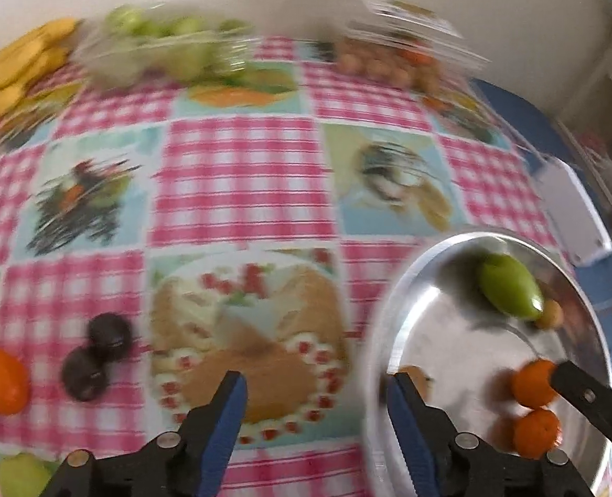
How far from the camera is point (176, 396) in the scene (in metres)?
0.145

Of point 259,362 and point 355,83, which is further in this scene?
point 355,83

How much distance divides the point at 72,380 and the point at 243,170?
6.82 inches

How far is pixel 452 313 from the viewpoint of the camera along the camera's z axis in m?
0.194

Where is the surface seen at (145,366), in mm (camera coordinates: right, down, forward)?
(-87, 60, 150)

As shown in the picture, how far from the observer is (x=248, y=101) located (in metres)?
0.263

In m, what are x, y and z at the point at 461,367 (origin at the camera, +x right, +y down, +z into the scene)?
(0.099, 0.073, 0.178)

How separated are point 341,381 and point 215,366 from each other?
68mm

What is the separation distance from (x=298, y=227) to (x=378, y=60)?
24.8 cm

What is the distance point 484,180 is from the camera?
273 mm

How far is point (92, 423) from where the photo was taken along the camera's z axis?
127mm

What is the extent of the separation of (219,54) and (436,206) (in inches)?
9.01

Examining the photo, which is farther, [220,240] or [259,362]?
[220,240]

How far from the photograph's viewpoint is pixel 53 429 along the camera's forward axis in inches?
4.64

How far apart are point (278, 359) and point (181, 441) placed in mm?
98

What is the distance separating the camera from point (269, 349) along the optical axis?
16.6cm

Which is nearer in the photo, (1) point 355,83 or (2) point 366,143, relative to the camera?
(2) point 366,143

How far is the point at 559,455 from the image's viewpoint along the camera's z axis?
53 millimetres

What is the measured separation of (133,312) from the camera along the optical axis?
162 mm

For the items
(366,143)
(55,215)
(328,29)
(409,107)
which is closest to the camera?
(55,215)

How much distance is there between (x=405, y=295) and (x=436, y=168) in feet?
0.491

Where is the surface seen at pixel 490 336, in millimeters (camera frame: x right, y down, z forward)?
(129, 58, 193)

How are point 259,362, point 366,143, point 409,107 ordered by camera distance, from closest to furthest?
1. point 259,362
2. point 366,143
3. point 409,107
